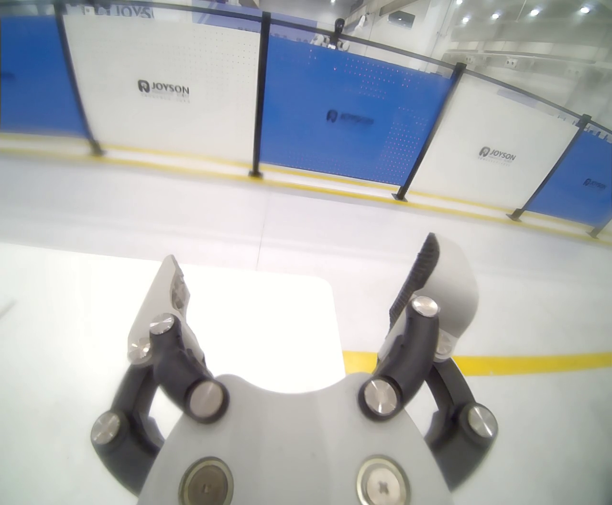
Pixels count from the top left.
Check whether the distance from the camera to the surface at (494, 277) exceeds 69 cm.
yes
